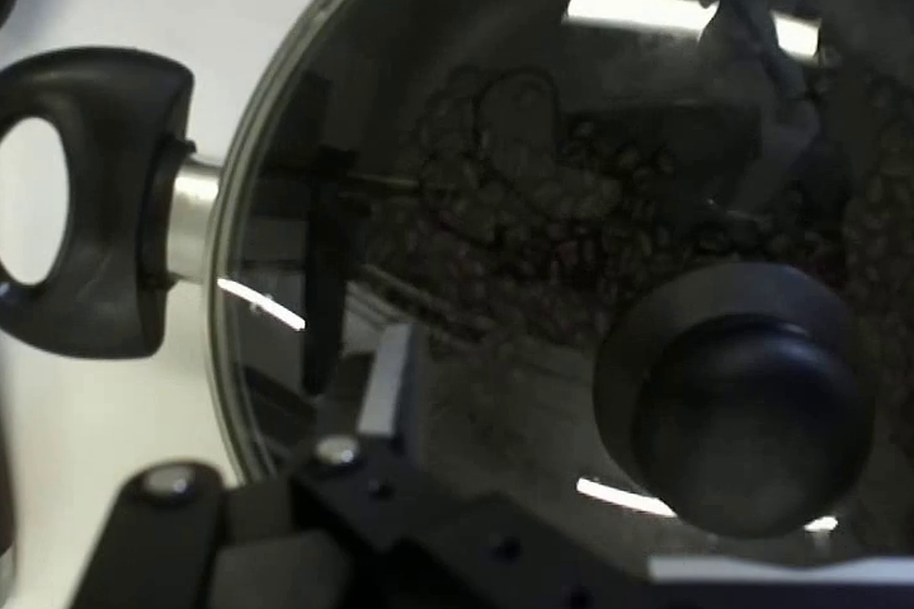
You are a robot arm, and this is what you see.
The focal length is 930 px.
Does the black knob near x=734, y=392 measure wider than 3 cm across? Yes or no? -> yes
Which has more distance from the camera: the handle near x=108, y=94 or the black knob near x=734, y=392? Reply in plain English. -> Between the handle near x=108, y=94 and the black knob near x=734, y=392, the one that lies farther from the camera is the handle.
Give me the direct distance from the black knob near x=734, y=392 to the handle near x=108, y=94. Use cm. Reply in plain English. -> In the real scene, the black knob near x=734, y=392 and the handle near x=108, y=94 are separated by 16.4 cm, point to point.
